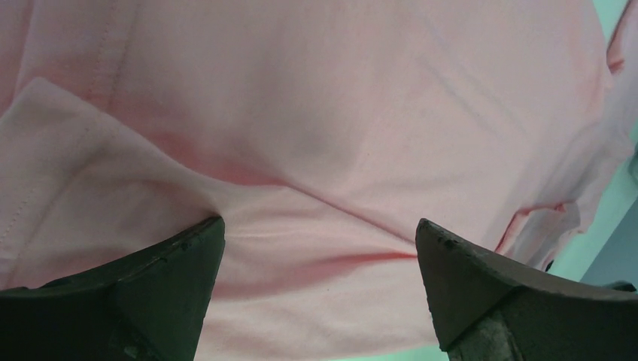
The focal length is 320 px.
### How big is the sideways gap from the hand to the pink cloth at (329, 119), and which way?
Right by 6 mm

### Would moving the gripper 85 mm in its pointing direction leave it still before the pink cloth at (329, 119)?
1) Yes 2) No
2)

